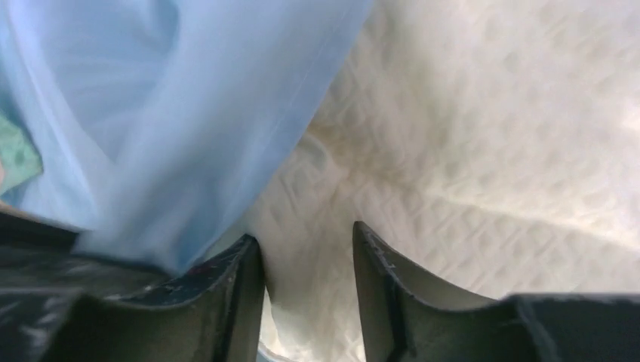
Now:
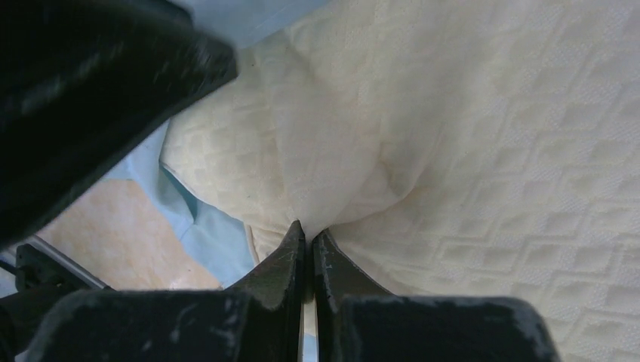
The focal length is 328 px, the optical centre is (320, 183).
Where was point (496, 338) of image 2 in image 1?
on the gripper
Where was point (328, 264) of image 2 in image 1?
on the gripper
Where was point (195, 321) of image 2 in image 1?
on the gripper
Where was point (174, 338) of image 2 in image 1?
on the gripper
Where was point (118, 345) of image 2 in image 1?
on the gripper
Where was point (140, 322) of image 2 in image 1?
on the gripper
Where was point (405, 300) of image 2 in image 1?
on the gripper
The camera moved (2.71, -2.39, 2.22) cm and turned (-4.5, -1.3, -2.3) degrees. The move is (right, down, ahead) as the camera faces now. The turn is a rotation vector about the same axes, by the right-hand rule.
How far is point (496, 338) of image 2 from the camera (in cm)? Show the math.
Match in image 1: it moves with the camera, so can't triangulate
Estimated depth ≈ 3.0 cm
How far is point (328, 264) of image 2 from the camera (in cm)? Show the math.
Match in image 1: it moves with the camera, so can't triangulate
Estimated depth ≈ 9.3 cm
